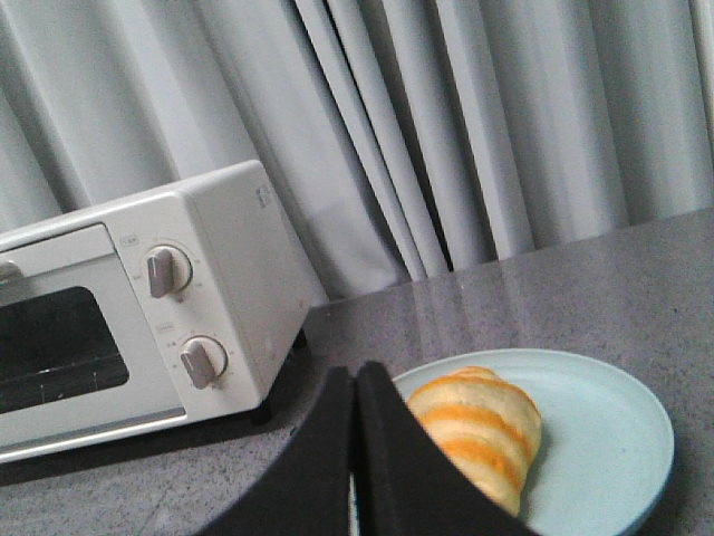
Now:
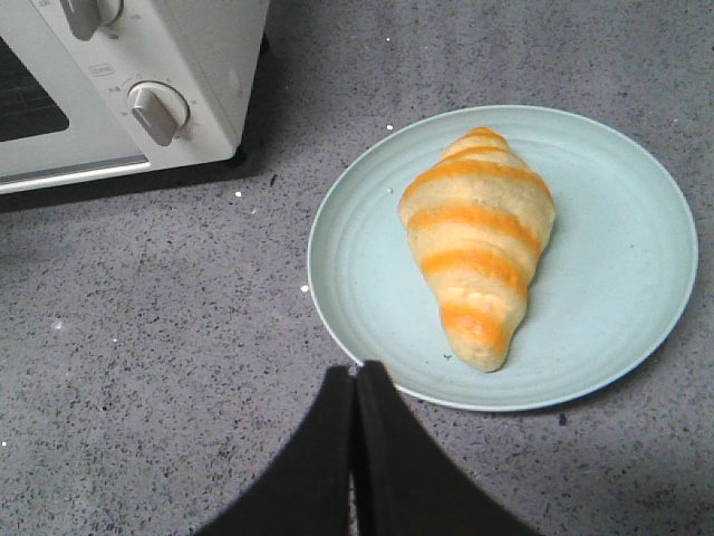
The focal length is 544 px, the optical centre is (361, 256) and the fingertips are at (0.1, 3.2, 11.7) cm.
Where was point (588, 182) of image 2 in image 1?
[576, 405]
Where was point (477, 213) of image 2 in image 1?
[460, 409]
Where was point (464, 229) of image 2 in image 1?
[450, 424]
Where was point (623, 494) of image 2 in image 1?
out of view
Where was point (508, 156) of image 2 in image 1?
[492, 377]
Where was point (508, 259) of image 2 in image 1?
[492, 448]
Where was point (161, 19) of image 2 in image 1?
[217, 285]
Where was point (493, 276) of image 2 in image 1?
[479, 461]
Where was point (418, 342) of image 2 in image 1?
out of view
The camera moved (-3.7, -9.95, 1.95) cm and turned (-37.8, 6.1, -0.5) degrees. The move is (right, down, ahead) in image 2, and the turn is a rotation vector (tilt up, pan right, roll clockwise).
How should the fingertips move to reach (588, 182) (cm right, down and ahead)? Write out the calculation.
Same point in image 1: (576, 405)
Lens distortion: small
Without the rotation = (576, 405) rotated by (37.8, -6.1, 0.5) degrees = (518, 34)
Shift in y = 34 - 182 = -148 px
Pixels from centre = 34 - 256 = -222 px
Depth = (focal length × move down - pixels from centre × move ahead) / shift = (544 × (-9.95) - (-222) × 1.95) / (-148) = (-5412.8 - (-432.9)) / (-148) = -4979.9 / (-148) = 33.6 cm
Right of the camera = (x - centre x) × depth / focal length = (588 - 361) × 33.6 / 544 = 14.0 cm
Down from the camera = (y - centre y) × depth / focal length = (182 - 256) × 33.6 / 544 = -4.6 cm
From the fingertips = (right, down, depth) - fingertips = (14.0, -4.6, 33.6) - (0.1, 3.2, 11.7) = (13.9, -7.8, 21.9) cm
If I closed now, would that point be between the fingertips? no
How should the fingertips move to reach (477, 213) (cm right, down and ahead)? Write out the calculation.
Same point in image 1: (460, 409)
Lens distortion: small
Without the rotation = (460, 409) rotated by (37.8, -6.1, 0.5) degrees = (402, 36)
Shift in y = 36 - 213 = -177 px
Pixels from centre = 36 - 256 = -220 px
Depth = (focal length × move down - pixels from centre × move ahead) / shift = (544 × (-9.95) - (-220) × 1.95) / (-177) = (-5412.8 - (-429)) / (-177) = -4983.8 / (-177) = 28.2 cm
Right of the camera = (x - centre x) × depth / focal length = (477 - 361) × 28.2 / 544 = 6.0 cm
Down from the camera = (y - centre y) × depth / focal length = (213 - 256) × 28.2 / 544 = -2.2 cm
From the fingertips = (right, down, depth) - fingertips = (6.0, -2.2, 28.2) - (0.1, 3.2, 11.7) = (5.9, -5.4, 16.5) cm
If I closed now, would that point be between the fingertips? no
